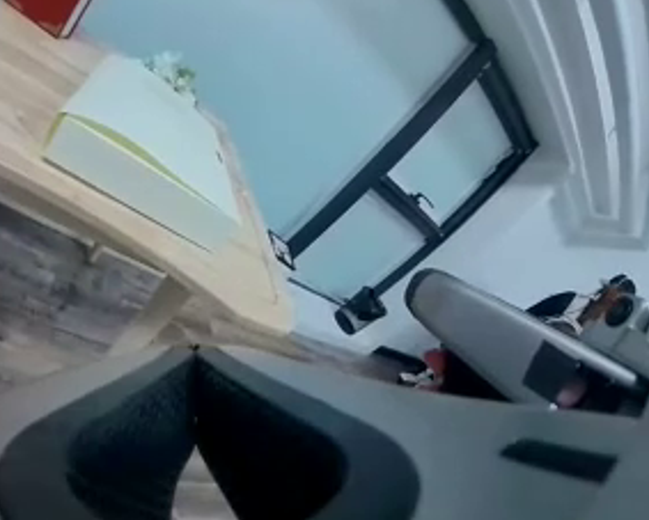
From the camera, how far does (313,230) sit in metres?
1.940

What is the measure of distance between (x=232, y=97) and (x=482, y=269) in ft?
6.399

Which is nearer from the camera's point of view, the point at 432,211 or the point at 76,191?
the point at 76,191

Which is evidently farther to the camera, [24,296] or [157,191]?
[24,296]

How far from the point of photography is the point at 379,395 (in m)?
0.090

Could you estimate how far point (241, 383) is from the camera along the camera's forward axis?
0.307ft

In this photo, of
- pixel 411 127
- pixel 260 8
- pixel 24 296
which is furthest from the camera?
pixel 411 127

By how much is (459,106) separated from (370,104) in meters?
0.568

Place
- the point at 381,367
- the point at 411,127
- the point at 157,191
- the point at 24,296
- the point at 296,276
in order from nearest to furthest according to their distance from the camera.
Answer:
the point at 157,191, the point at 24,296, the point at 411,127, the point at 296,276, the point at 381,367

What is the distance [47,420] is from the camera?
0.189 feet

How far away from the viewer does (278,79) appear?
4.340 feet

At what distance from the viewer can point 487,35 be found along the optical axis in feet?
5.001

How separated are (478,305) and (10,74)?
0.539 meters

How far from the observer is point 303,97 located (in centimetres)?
143.3

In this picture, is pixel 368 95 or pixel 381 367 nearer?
pixel 368 95

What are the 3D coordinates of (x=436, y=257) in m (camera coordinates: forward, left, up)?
(2.486, -0.757, 0.003)

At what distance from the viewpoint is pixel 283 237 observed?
1980 mm

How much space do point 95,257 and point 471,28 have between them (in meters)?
1.995

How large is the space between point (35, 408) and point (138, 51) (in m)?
1.370

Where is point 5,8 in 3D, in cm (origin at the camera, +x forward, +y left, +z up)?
(35.0, 57.2, 47.0)

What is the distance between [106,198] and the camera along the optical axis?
1.034 ft

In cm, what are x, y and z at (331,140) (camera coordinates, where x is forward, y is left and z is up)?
(165.3, -5.3, 56.5)

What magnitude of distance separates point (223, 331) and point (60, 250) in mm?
848
